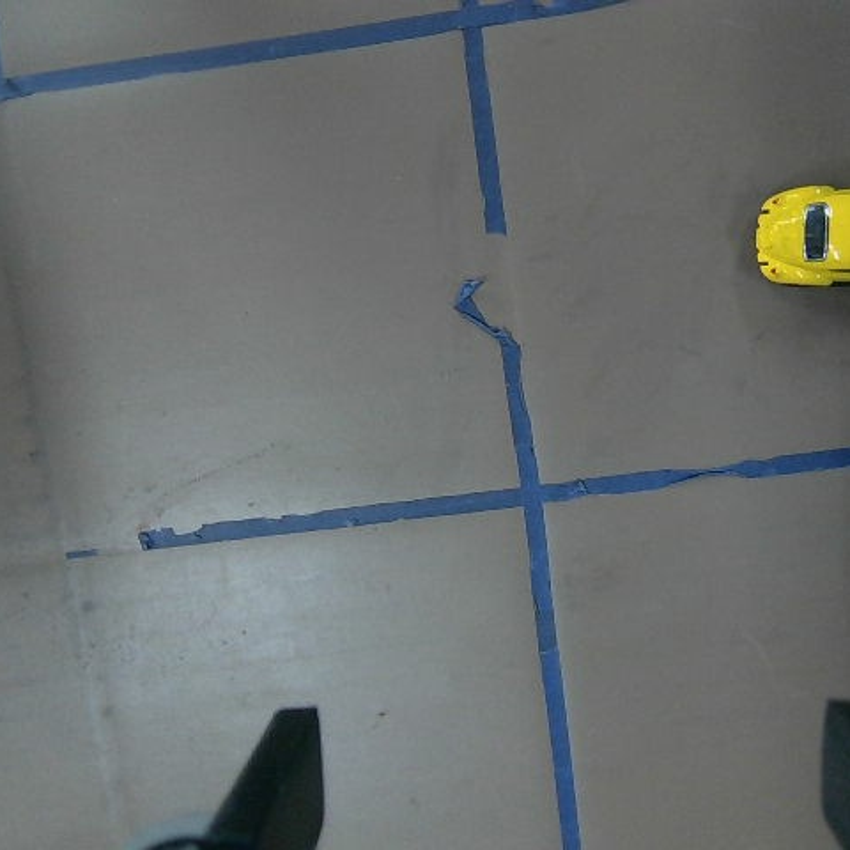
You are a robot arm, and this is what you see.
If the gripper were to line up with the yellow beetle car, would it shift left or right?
right
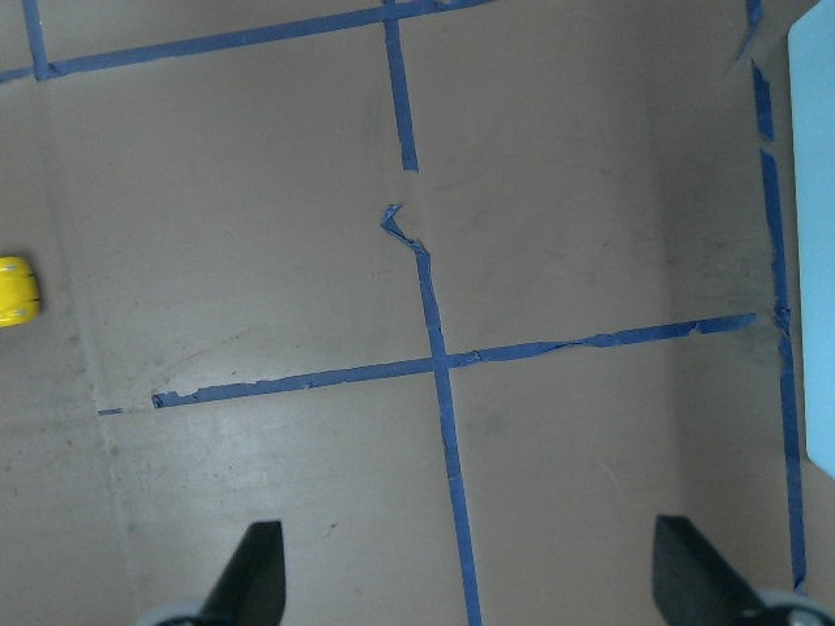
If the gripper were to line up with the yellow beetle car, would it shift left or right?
left
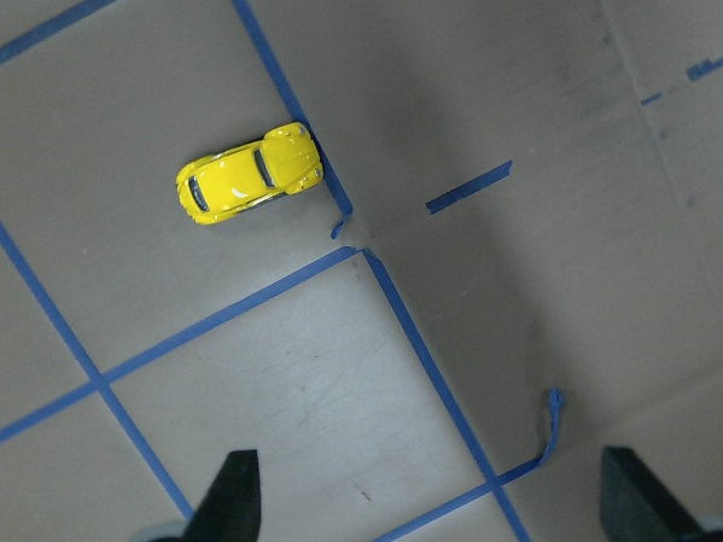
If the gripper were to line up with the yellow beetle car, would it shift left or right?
left
